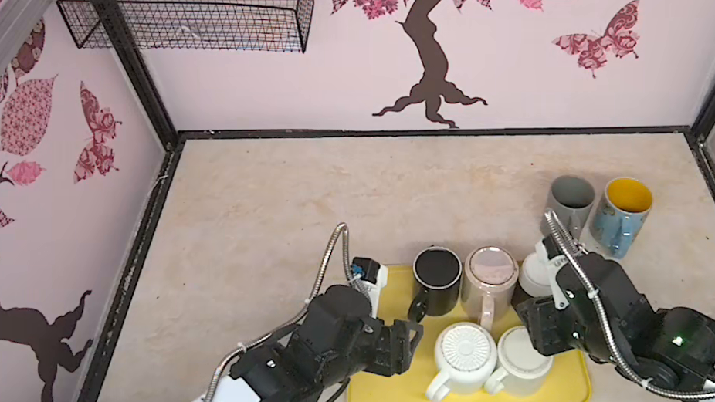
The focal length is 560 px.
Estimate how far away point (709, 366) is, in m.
0.514
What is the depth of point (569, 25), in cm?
110.8
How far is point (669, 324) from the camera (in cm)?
55.9
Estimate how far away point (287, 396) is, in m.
0.565
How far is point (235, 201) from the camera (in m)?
1.123
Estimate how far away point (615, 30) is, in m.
1.114
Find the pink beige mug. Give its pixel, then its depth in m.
(488, 286), 0.874 m
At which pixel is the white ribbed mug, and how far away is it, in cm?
(465, 356), 82.2 cm
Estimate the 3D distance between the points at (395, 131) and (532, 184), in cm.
32.5
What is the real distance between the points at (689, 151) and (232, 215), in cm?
96.7
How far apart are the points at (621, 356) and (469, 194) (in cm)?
60.3
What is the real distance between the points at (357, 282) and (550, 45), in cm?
69.0
